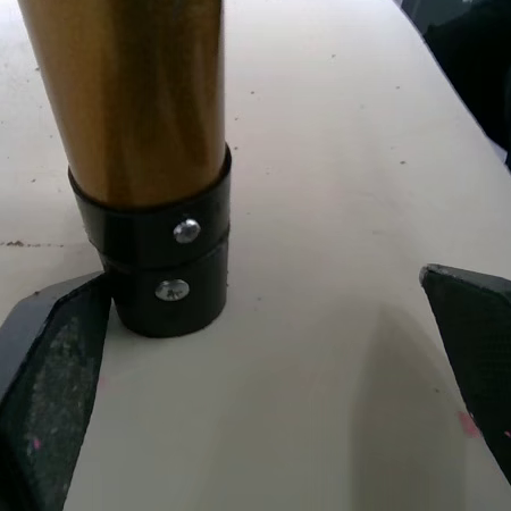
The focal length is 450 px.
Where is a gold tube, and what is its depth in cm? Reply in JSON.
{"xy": [127, 36], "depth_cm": 5.8}
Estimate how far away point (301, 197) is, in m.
0.14
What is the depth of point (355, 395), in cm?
9.4
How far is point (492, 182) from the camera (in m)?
0.15
